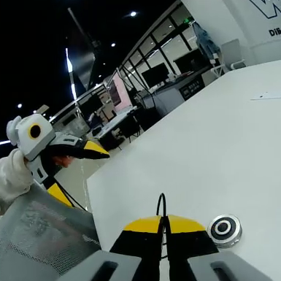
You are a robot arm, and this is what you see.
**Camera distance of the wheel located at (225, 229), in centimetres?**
13.5 cm

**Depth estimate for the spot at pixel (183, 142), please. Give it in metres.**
0.432 m

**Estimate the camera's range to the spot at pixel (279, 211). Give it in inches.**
4.5 in

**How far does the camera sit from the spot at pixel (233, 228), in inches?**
5.1 in

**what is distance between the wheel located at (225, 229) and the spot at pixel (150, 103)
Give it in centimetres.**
277.8 cm

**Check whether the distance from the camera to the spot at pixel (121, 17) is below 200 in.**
yes

